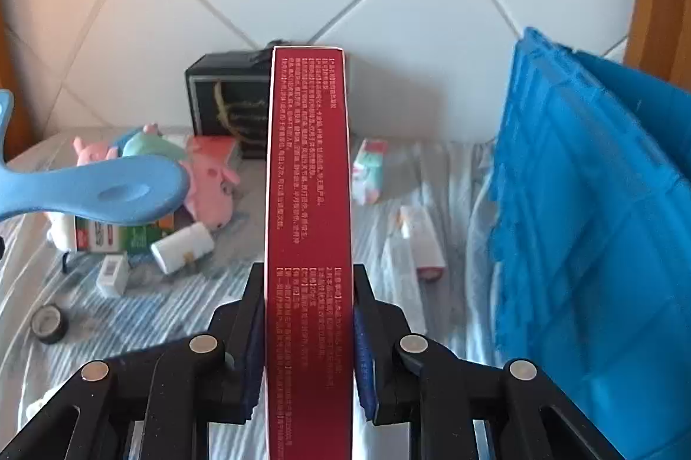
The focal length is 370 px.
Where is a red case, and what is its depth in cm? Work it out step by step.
Position in the image: (307, 283)
Opposite edges: (266, 264), (351, 263)
Apparent size = √((351 - 266)² + (264 - 263)²) = 85 px
Actual size ≈ 2.4 cm
Distance = focal length · actual size / apparent size = 370 · 2.4 / 85 = 10.4 cm
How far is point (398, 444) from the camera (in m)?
0.275
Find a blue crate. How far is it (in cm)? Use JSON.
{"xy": [612, 272], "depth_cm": 13.6}
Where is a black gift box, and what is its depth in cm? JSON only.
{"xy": [228, 86], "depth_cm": 63.2}
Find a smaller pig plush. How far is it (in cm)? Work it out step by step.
Position in the image: (209, 200)
Opposite edges: (209, 157), (214, 230)
Apparent size = √((214 - 209)² + (230 - 157)²) = 73 px
Actual size ≈ 11.3 cm
Distance = focal length · actual size / apparent size = 370 · 11.3 / 73 = 57.3 cm
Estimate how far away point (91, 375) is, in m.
0.058
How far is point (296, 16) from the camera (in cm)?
67.6
